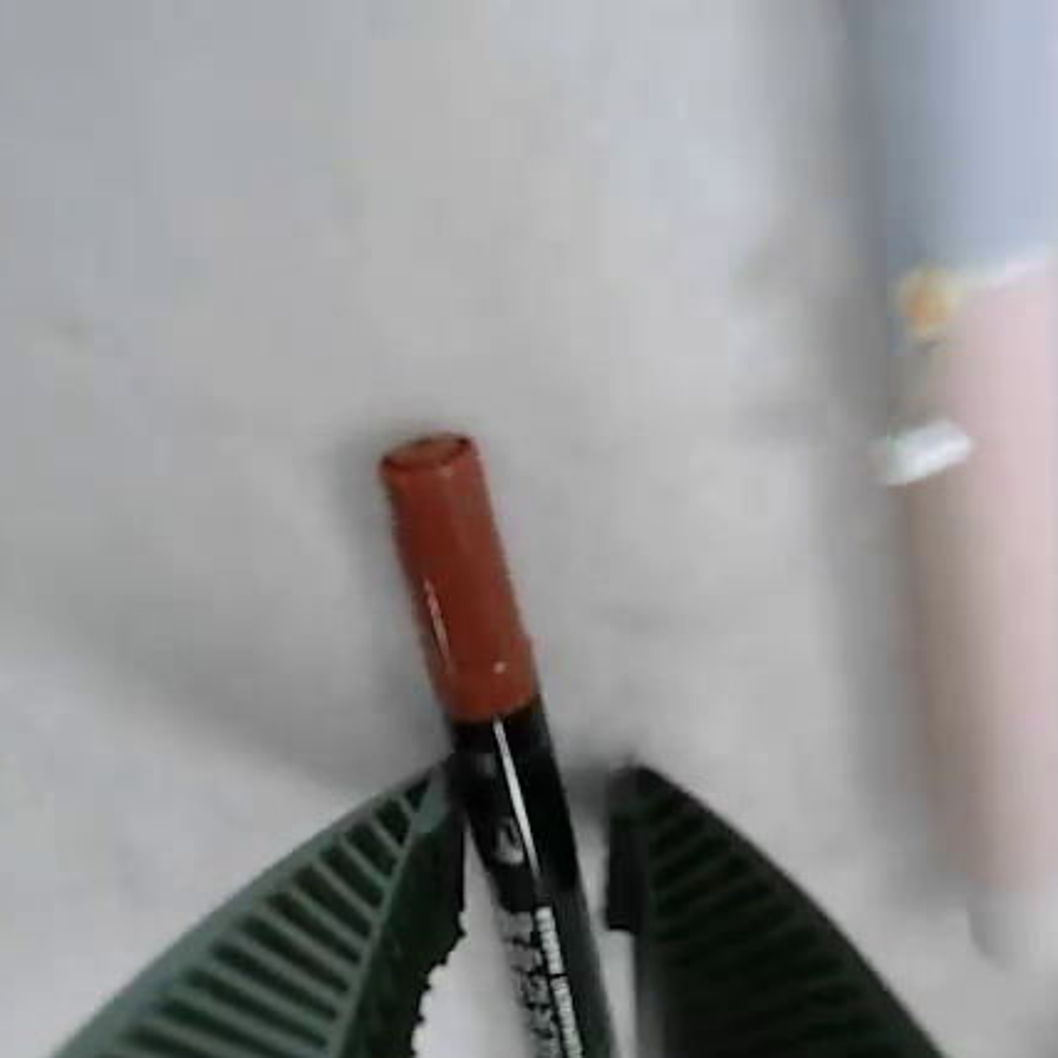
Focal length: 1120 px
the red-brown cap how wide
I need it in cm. Roughly 1.1 centimetres.
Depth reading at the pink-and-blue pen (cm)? Roughly 11.7 centimetres.
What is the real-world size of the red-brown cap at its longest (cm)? Roughly 3.3 centimetres.
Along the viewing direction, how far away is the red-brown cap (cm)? Roughly 11.9 centimetres.
